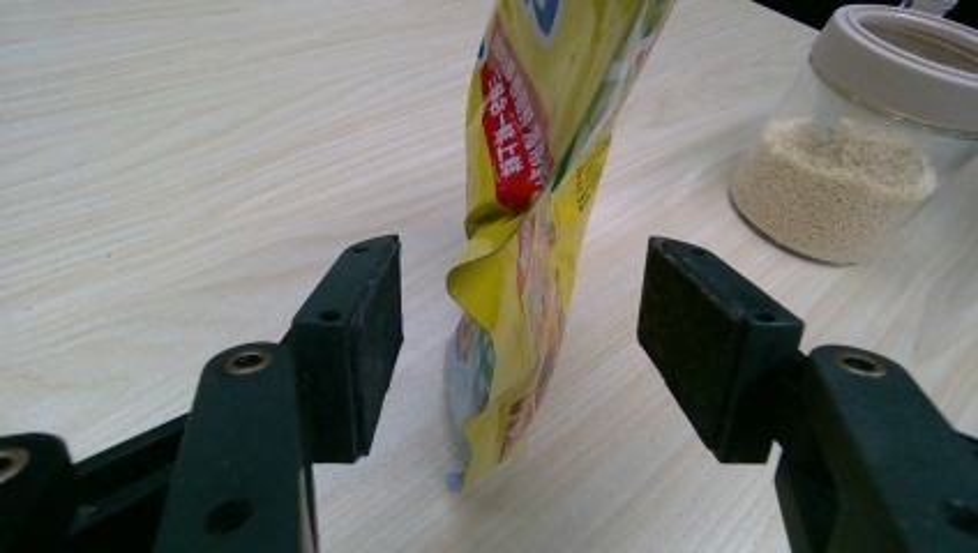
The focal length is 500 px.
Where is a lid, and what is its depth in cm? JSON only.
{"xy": [893, 54], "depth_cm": 18.7}
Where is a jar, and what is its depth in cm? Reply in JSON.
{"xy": [868, 141], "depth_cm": 20.6}
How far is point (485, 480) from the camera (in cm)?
15.6
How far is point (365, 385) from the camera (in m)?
0.080
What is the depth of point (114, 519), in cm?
6.0
